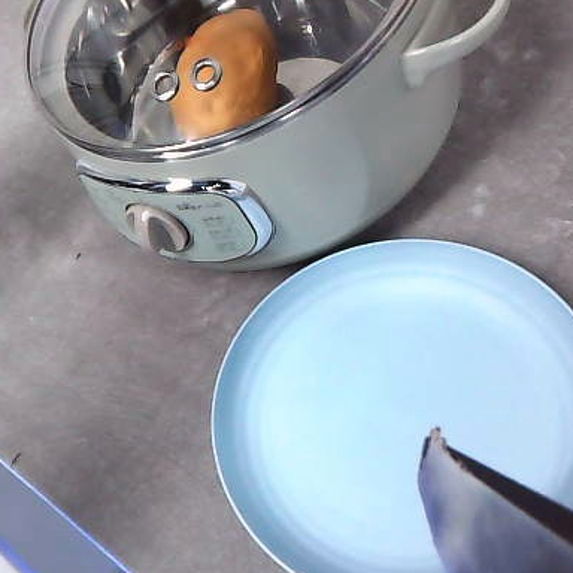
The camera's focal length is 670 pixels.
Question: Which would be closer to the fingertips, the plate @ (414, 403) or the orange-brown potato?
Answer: the plate

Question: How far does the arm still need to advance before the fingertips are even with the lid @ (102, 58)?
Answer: 14.7 in

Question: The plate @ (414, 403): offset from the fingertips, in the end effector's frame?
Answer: right: 4.9 in, down: 4.0 in, forward: 8.4 in

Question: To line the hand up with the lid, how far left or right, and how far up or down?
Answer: left: 2.2 in, up: 3.0 in

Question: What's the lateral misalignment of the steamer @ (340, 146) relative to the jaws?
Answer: right: 3.1 in

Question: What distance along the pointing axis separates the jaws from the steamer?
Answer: 9.4 in

